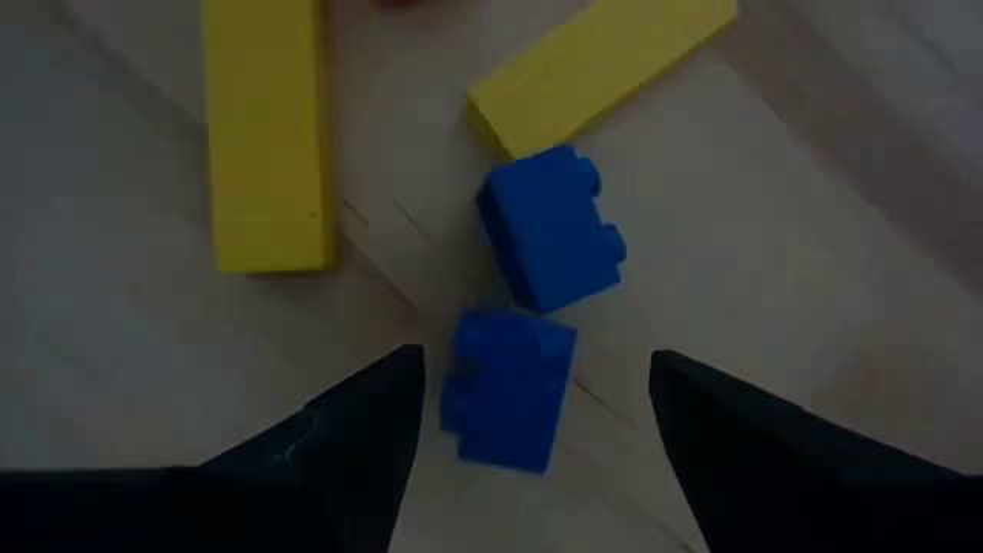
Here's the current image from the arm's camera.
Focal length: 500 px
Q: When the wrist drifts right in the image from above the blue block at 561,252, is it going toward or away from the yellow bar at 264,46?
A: away from
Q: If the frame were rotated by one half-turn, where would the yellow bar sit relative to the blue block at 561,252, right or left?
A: right
